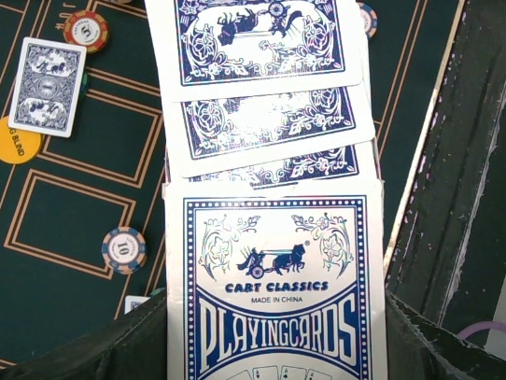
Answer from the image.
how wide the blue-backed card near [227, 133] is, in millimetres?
Around 21 millimetres across.
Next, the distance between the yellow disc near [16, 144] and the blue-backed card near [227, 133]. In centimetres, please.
approx 36 centimetres
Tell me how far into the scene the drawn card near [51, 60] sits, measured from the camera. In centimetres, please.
Estimated at 38 centimetres.
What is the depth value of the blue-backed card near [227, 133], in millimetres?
I'd say 123 millimetres.
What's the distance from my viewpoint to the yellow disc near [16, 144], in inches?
Roughly 15 inches.
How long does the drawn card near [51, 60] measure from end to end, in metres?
I'd put the drawn card near [51, 60] at 0.09 metres.
